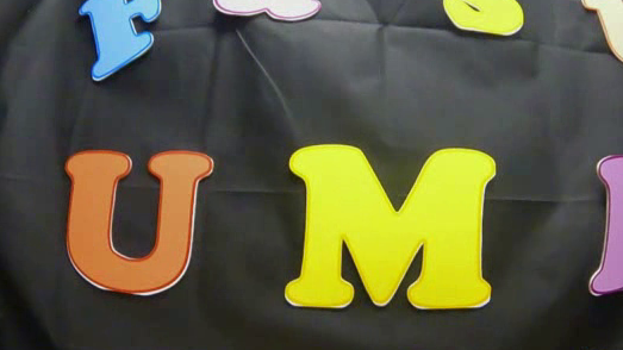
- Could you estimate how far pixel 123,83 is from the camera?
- 64 centimetres
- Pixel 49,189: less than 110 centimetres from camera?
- yes
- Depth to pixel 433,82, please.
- 61 centimetres
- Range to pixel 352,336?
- 53 centimetres
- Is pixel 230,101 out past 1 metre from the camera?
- no
